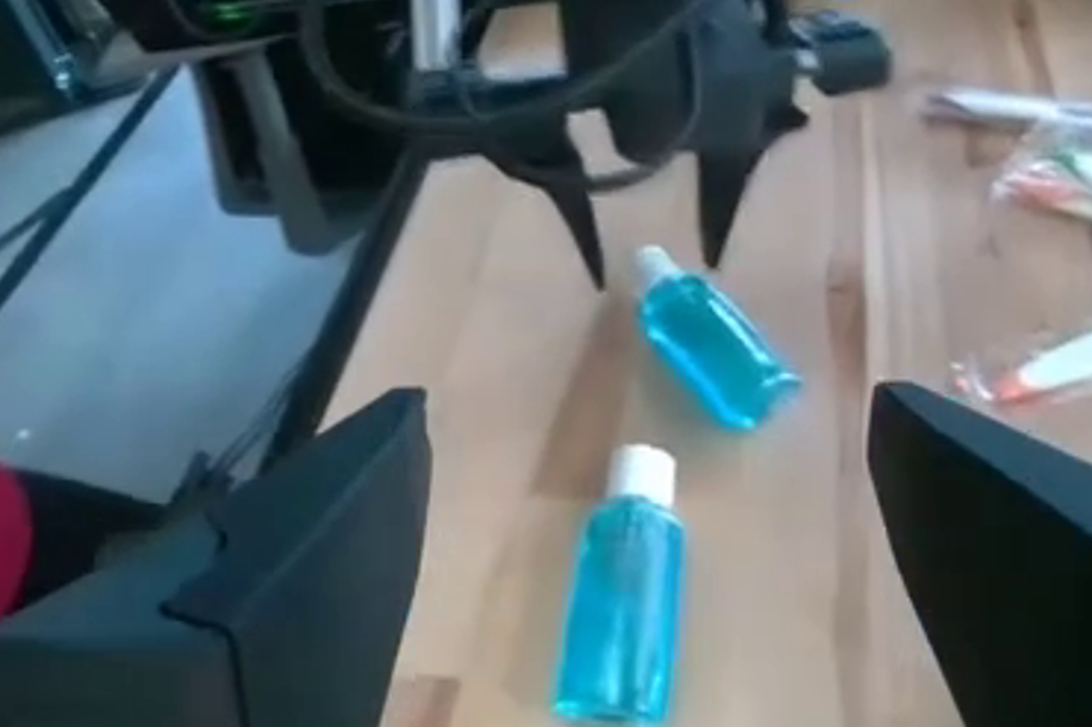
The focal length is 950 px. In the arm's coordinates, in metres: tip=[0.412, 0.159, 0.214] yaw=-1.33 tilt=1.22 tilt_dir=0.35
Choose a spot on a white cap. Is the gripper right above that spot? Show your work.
White cap: pixel (637, 463)
Going straight down, the gripper lands: below the image
Error right in the image ≈ -0.042 m
Error up in the image ≈ 0.133 m
Image right, in the arm's axes = (cos(yaw), sin(yaw)) = (cos(-1.33), sin(-1.33)) = (0.238, -0.971)
Image up, in the arm's axes = (-sin(yaw), cos(yaw)) = (0.971, 0.238)
Move = error right · image right + error up · image up = -0.042 · (0.238, -0.971) + 0.133 · (0.971, 0.238) = (0.119, 0.072) m
Target = tip + move = (0.412, 0.159) + (0.119, 0.072) = (0.531, 0.231) m
Length of the move = √(0.119² + 0.072²) = 0.139 m
Lined up (within 0.02 m)? 0.139 ≥ 0.02, so no
